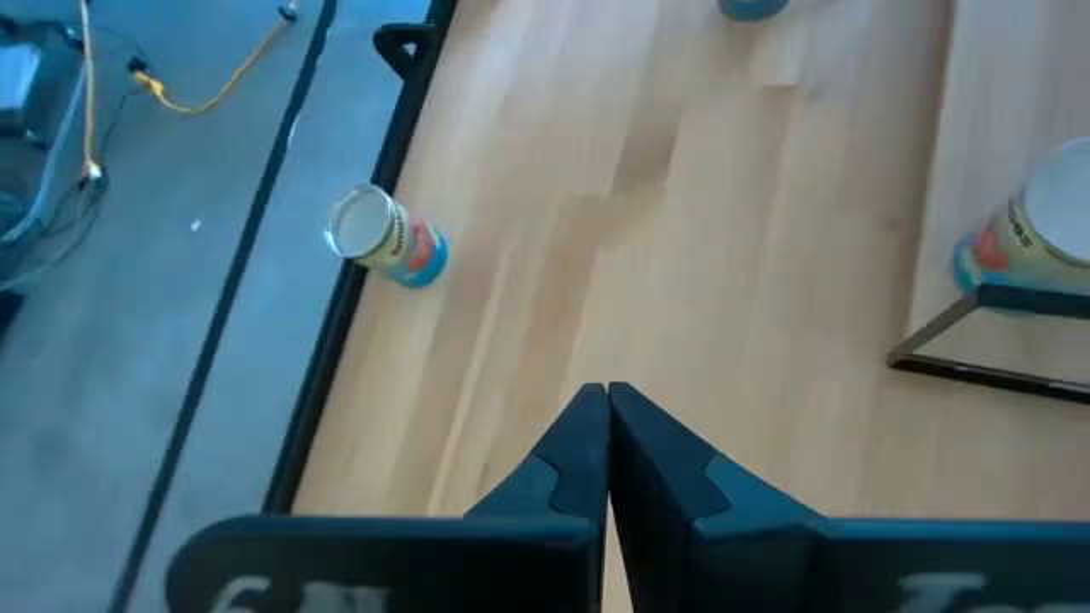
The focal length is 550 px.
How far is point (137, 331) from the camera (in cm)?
193.3
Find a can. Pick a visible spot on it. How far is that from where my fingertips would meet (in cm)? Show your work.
Where the fingertips would meet: pixel (601, 408), depth: about 11.0 cm
Can: pixel (377, 235), depth: about 47.1 cm
Ahead = object depth - fingertip depth = 47.1 - 11.0 = 36.1 cm
Right of the fingertips: about -15.8 cm
Down from the fingertips: about -8.4 cm
Total distance = sqrt(ahead^2 + right^2 + down^2) = sqrt(36.1^2 + (-15.8)^2 + (-8.4)^2) = 40.3 cm
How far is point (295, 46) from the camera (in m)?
2.03
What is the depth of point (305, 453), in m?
0.55
